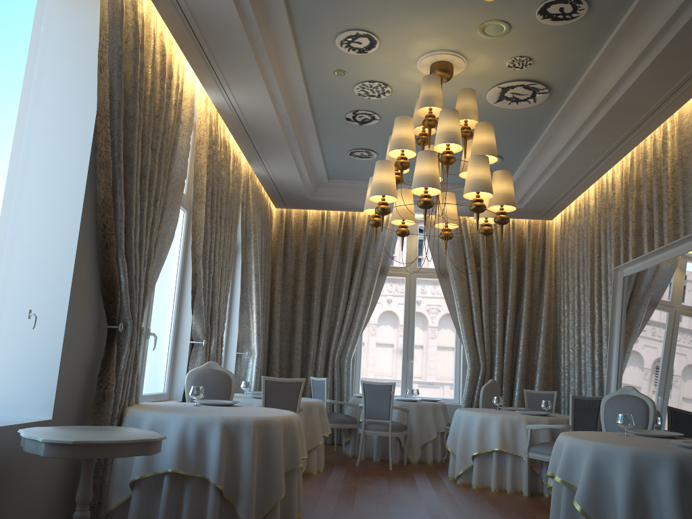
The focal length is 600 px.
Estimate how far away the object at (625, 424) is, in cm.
468.2
